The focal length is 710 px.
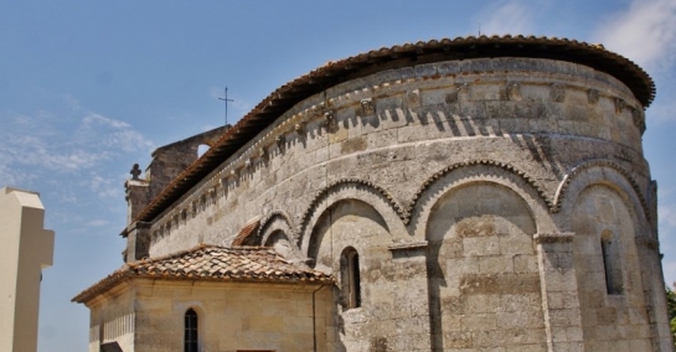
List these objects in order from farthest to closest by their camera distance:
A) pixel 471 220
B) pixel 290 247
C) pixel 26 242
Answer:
1. pixel 290 247
2. pixel 471 220
3. pixel 26 242

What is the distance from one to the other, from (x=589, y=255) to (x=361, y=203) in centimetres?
384

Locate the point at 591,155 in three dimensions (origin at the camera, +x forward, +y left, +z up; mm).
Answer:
(12136, -4294, 348)

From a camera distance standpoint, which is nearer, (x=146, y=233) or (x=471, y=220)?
(x=471, y=220)

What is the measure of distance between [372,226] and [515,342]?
2.98 meters

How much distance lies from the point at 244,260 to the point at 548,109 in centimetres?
597

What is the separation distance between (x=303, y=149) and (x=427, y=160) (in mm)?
2737

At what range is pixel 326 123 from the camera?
1303cm

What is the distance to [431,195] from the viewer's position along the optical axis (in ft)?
38.5

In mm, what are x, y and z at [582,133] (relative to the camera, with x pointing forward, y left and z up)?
(12194, -4168, 731)

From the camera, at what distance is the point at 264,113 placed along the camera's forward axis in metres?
14.4

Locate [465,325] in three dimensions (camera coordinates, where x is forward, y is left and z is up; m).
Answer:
(11.16, -2.00, -2.34)

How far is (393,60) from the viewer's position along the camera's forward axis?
12467 mm

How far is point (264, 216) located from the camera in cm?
1461

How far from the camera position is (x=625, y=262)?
39.7ft

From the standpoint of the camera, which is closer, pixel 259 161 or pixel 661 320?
pixel 661 320

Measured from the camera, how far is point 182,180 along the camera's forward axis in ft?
62.1

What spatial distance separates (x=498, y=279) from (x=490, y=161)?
1.91 m

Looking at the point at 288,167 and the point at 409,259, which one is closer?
the point at 409,259

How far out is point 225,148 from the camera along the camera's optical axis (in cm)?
1652

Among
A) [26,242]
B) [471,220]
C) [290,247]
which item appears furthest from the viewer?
[290,247]

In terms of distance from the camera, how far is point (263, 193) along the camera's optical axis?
14.9 m

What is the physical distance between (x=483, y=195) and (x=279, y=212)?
427 cm
